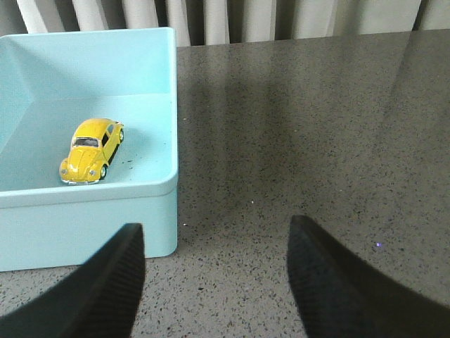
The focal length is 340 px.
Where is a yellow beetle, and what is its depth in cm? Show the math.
Location: (97, 137)
Endpoints: (72, 142), (110, 161)
Size in pixels = √((110 − 72)² + (161 − 142)²) = 42 px
Actual size ≈ 4.6 cm
Distance from the camera = focal length × actual size / size in pixels = 340 × 4.6 / 42 = 37.2 cm
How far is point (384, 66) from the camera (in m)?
0.61
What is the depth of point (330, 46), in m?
0.69
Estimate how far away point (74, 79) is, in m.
0.52
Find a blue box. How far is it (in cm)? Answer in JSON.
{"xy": [63, 79], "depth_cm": 51.4}
